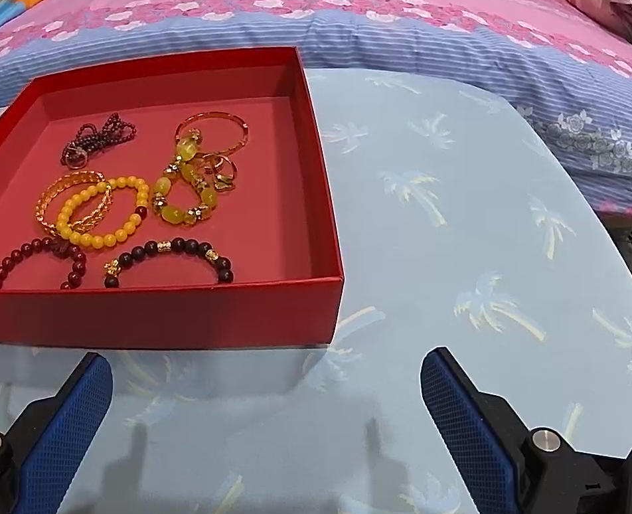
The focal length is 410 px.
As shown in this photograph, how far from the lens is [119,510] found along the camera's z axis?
0.431 feet

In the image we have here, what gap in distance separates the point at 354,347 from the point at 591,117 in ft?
1.495

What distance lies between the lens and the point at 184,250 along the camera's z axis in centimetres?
21.7

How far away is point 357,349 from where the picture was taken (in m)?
0.188

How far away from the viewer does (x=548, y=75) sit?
0.406 m

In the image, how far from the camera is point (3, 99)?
14.84 inches

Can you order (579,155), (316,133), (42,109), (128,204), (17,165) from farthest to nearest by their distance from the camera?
(579,155) → (42,109) → (17,165) → (128,204) → (316,133)

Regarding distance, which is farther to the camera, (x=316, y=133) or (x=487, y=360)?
(x=316, y=133)

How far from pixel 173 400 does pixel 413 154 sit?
0.228 meters

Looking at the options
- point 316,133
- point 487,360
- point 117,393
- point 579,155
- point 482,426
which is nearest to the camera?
point 482,426

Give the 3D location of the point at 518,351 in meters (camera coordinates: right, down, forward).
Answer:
(0.104, 0.048, 0.189)

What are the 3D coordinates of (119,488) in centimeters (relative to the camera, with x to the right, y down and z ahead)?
(-7.9, 9.8, 13.8)

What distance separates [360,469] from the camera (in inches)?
6.02

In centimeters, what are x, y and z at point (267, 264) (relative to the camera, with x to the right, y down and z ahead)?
(-2.5, 0.4, 21.6)

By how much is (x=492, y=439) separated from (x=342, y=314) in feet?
0.431

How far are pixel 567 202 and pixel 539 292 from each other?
104mm

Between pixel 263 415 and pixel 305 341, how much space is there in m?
0.038

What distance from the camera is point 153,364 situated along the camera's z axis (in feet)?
0.576

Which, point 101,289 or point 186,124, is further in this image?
point 186,124

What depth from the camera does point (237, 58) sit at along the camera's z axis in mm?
303

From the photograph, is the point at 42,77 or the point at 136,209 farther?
the point at 42,77

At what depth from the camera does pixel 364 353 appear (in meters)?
0.188

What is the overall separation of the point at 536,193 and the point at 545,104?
23.0cm
